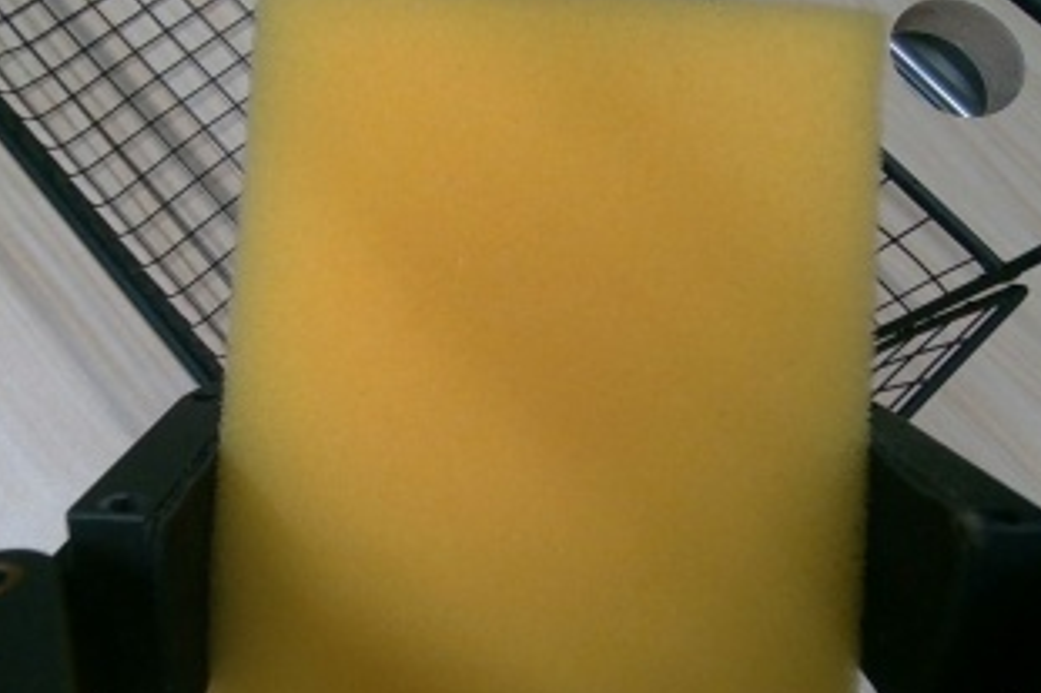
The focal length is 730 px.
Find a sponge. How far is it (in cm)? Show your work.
Position in the image: (550, 383)
Edge pixels: (230, 368), (865, 395)
Apparent size = sqrt((865 - 230)**2 + (395 - 368)**2) = 636 px
Actual size ~ 6.5 cm
Distance = focal length * actual size / apparent size = 730 * 6.5 / 636 = 7.5 cm
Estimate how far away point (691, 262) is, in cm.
7.0
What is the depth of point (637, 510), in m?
0.07
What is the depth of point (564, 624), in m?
0.07
